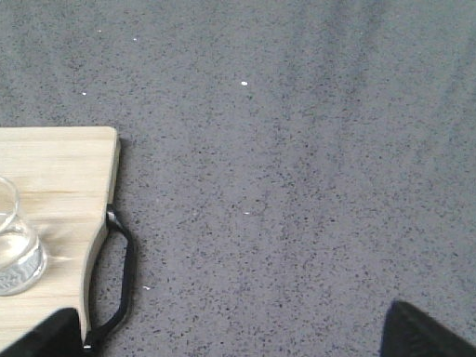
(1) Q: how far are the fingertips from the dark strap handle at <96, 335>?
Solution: 7.1 inches
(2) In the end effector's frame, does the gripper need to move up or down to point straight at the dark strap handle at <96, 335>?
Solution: down
